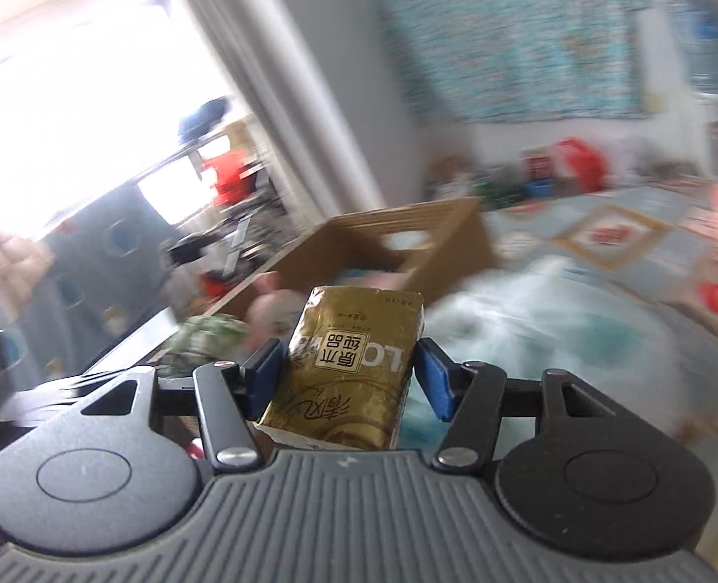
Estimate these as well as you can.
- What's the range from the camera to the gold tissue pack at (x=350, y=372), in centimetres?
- Around 11.5 cm.
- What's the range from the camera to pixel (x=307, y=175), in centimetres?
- Around 172.5 cm.
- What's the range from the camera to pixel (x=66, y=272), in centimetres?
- Around 179.0 cm.
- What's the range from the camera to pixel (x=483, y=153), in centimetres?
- Around 181.4 cm.
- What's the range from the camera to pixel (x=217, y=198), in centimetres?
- Around 213.8 cm.
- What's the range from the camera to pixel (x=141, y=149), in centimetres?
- Around 227.4 cm.
